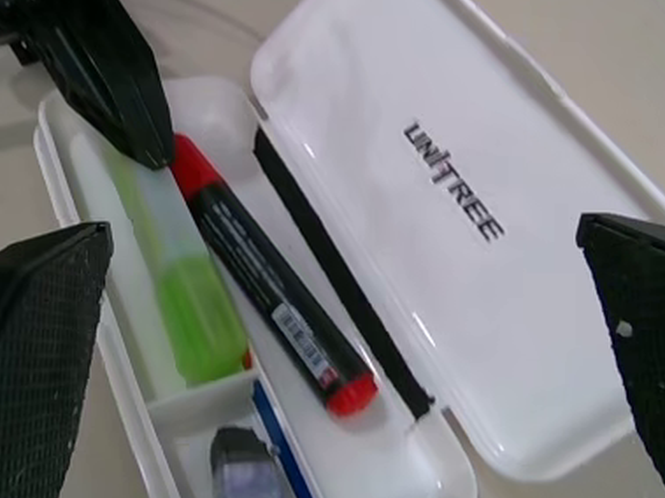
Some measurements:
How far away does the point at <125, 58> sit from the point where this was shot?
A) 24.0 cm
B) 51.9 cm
A
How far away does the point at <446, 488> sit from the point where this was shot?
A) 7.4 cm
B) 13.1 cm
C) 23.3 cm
C
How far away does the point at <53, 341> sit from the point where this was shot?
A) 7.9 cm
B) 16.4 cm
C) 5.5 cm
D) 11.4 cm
A
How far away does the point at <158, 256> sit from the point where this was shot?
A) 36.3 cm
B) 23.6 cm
B
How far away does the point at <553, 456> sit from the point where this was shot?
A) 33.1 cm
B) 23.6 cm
B
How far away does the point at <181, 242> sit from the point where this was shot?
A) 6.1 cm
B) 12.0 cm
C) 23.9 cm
C
